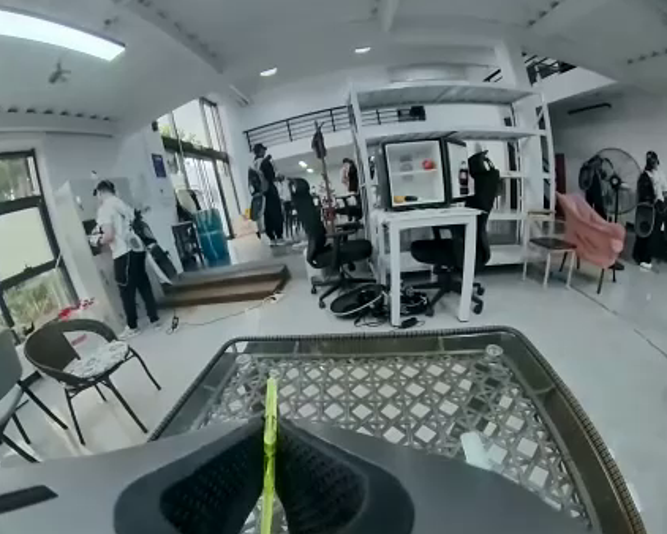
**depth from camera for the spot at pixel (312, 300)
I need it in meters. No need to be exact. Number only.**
2.2

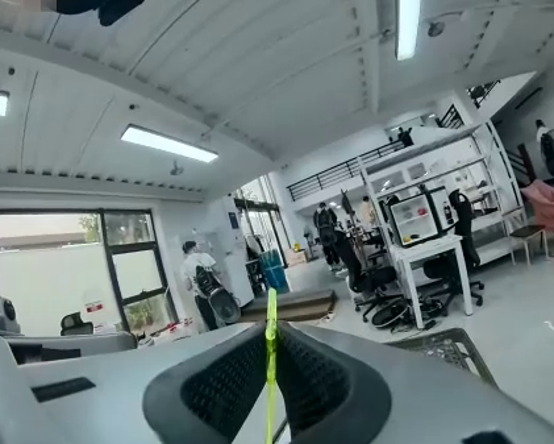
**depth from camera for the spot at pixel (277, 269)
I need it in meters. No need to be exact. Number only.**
4.6

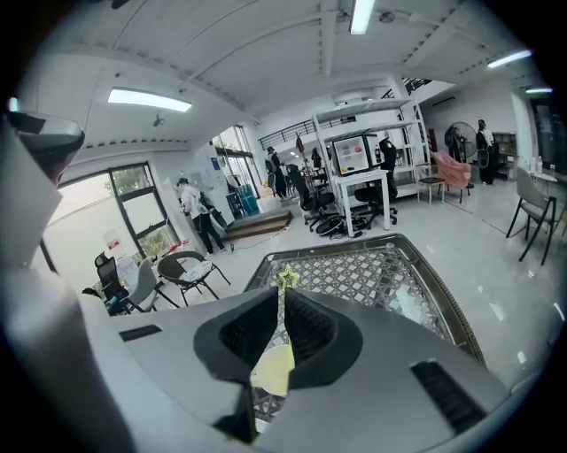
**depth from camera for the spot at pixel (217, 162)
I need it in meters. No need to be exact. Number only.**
4.1

